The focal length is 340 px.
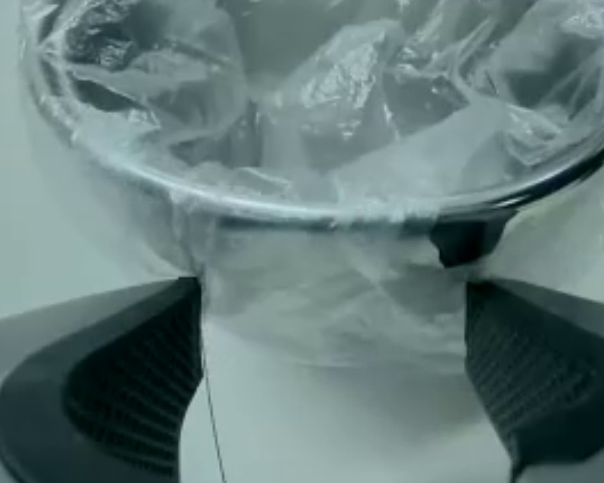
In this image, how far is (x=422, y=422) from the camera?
0.305m

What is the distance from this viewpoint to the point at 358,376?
1.061 feet

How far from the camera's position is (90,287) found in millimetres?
363

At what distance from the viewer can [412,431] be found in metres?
0.303

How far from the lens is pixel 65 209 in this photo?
1.303ft

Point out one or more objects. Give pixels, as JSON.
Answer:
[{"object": "clear trash bag", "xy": [328, 40]}]
